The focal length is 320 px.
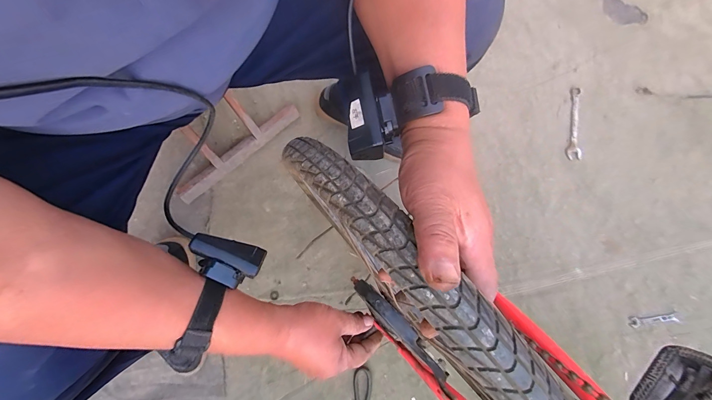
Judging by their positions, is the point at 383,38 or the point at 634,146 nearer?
the point at 383,38

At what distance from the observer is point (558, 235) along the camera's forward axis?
745mm

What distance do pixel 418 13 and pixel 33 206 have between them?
303 mm

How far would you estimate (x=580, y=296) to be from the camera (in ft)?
2.37

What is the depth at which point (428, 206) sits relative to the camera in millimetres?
197

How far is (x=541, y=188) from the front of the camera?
781mm

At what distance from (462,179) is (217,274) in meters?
0.23

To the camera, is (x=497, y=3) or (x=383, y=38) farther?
(x=497, y=3)

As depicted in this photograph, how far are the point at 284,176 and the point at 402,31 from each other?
1.787 ft

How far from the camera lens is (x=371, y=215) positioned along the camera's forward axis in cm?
21.5

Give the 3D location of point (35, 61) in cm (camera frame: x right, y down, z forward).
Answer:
(-14.4, -6.2, 14.6)

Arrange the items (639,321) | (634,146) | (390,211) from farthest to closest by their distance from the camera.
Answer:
(634,146)
(639,321)
(390,211)

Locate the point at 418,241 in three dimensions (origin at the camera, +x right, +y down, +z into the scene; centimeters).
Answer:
(3.7, 2.5, 19.2)

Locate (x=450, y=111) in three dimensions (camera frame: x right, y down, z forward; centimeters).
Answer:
(6.9, -6.5, 23.6)

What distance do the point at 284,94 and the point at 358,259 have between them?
1.424 ft

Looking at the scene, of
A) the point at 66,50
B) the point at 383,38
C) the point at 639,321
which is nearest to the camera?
the point at 66,50

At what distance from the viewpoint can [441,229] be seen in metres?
0.19

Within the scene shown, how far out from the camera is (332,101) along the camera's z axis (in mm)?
693

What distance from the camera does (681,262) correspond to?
0.73 m

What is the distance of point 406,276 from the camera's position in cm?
19.8

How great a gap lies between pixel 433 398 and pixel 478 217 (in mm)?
615

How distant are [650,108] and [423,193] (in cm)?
95.8

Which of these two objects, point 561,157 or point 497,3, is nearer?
point 497,3
